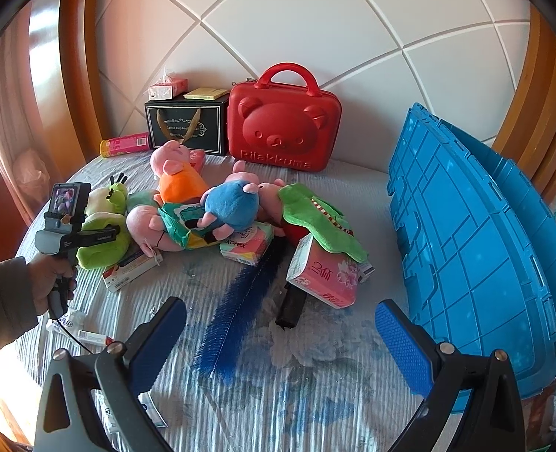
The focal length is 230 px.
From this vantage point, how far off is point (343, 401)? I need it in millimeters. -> Somewhere near 279 millimeters.
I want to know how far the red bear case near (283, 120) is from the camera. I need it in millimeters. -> Roughly 527 millimeters from the viewpoint.
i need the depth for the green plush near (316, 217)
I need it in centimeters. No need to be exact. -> Approximately 38 centimeters.
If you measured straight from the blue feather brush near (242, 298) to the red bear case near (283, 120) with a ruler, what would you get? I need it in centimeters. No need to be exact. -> Somewhere around 42 centimeters.
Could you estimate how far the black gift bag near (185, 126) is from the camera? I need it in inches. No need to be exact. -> Its depth is about 24 inches.
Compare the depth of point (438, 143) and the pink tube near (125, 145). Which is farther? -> The pink tube near (125, 145) is further away.
